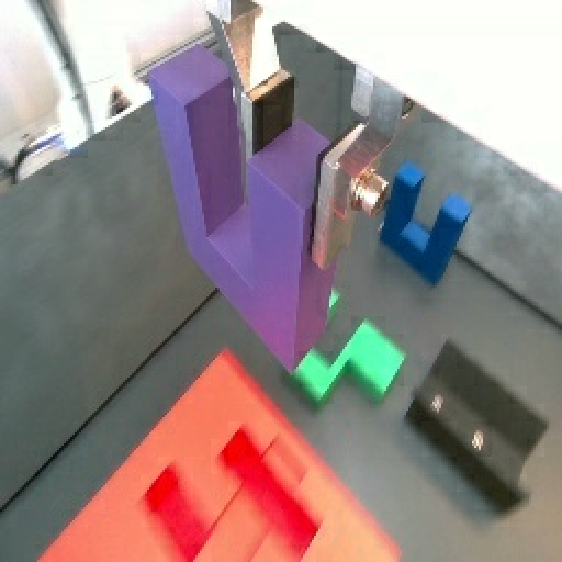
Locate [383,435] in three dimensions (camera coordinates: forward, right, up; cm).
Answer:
(40.1, 12.7, -13.4)

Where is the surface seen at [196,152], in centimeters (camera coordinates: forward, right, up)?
(18.0, -4.1, 5.1)

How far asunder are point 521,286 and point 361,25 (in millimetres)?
534

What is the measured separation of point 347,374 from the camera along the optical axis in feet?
1.436

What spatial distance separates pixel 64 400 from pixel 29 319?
0.257ft

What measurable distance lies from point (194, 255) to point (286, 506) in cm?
19.9

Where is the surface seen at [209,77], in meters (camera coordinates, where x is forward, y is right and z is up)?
(0.173, -0.033, 0.078)

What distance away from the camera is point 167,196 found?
0.455 meters

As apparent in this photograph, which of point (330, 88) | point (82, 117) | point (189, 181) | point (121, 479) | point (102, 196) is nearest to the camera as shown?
point (189, 181)

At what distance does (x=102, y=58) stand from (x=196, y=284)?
28.2 cm

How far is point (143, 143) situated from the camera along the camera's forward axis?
0.433 meters

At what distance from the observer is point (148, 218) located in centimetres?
44.1

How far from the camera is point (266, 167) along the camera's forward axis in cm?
14.1

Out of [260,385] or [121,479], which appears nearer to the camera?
[121,479]

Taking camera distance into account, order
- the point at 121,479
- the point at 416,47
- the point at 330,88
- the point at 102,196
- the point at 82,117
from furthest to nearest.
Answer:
the point at 330,88, the point at 82,117, the point at 102,196, the point at 121,479, the point at 416,47

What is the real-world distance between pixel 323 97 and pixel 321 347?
349 mm

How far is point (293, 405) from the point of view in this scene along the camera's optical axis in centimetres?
41.9

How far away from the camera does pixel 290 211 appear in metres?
0.137

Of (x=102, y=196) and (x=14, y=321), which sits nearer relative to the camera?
(x=14, y=321)

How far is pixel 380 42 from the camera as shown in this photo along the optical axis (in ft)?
0.241

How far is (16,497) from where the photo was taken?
369mm

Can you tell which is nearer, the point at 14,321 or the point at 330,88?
the point at 14,321

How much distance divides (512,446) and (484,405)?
0.042m
